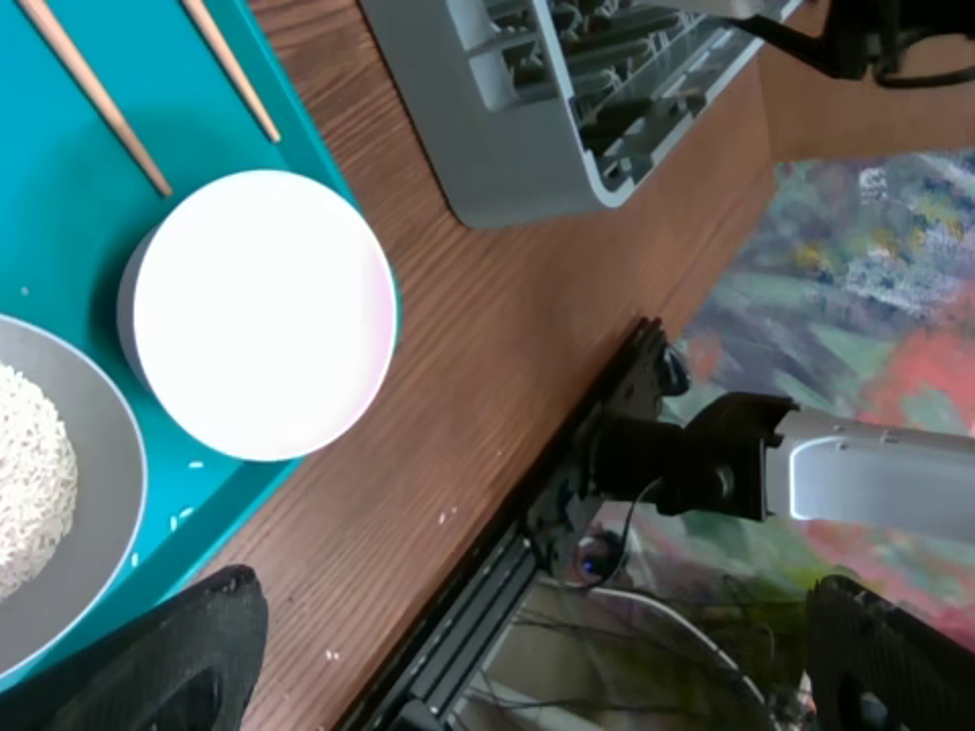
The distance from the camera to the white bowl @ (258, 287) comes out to 301 mm.
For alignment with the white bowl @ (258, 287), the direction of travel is left.
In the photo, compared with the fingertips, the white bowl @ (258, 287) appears higher.
